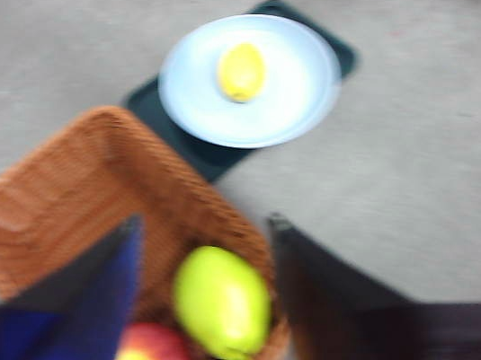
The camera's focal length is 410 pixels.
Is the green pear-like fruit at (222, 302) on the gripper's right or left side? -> My answer: right.
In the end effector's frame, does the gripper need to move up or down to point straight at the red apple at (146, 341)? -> For pointing at the red apple at (146, 341), the required vertical shift in the gripper's frame is down.
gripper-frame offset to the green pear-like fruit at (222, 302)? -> You'd move 1.3 centimeters to the right, 14.7 centimeters down and 13.2 centimeters forward.
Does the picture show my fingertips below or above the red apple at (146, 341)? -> The fingertips appear above the red apple at (146, 341) in the picture.
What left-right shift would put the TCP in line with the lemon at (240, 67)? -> About 4.0 centimeters to the right, I think.
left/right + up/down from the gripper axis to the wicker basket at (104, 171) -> To center the wicker basket at (104, 171) on the tool axis, the gripper moves 11.4 centimeters to the left and 11.9 centimeters down.
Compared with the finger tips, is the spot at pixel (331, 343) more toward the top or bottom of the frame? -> The spot at pixel (331, 343) is closer to the bottom edge than the finger tips.
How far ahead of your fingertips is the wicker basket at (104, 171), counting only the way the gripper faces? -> Roughly 31.2 centimeters.
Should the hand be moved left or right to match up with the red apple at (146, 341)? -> Left for the red apple at (146, 341).
